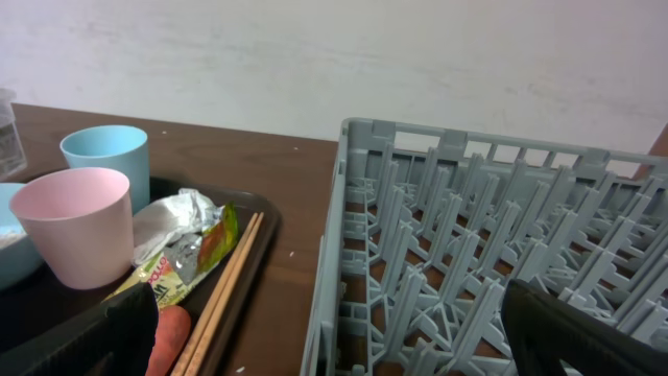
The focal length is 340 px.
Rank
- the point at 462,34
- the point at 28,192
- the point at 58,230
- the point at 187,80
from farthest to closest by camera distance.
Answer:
1. the point at 187,80
2. the point at 462,34
3. the point at 28,192
4. the point at 58,230

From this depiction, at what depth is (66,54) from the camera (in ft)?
1.86

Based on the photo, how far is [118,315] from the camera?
2.73 inches

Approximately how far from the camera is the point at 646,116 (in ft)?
1.84

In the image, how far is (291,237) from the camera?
375mm

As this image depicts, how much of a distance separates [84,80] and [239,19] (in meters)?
0.31

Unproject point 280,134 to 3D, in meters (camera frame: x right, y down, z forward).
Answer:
(-0.092, -0.095, 0.615)

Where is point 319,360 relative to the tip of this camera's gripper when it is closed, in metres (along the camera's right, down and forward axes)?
(-0.005, 0.050, 0.069)

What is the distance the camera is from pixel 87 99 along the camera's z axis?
60.3 centimetres

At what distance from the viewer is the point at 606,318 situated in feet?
0.97

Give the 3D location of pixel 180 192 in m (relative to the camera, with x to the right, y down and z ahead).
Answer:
(-0.169, 0.007, 0.378)

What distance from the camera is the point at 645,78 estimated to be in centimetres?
53.3

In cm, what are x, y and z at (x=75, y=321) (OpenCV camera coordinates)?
(-4.8, 2.6, 6.4)

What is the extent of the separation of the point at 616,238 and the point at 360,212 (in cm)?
25.3

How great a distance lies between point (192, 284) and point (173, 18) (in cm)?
44.0

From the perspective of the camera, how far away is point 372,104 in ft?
1.90

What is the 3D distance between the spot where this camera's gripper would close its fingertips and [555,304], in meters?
0.06

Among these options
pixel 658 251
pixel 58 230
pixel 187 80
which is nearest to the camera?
pixel 58 230

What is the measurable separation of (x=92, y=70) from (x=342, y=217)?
57.7cm

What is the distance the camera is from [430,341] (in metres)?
0.26

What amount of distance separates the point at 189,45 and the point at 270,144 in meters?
0.20

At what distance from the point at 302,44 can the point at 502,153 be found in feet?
1.15

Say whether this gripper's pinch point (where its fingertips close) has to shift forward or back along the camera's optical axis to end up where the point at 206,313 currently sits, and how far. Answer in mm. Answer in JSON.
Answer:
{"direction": "forward", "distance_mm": 174}

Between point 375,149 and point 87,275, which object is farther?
point 375,149

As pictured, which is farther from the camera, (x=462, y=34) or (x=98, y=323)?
(x=462, y=34)

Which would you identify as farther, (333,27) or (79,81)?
(79,81)

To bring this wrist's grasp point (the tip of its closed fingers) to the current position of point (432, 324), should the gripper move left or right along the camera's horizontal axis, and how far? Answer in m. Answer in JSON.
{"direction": "right", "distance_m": 0.080}
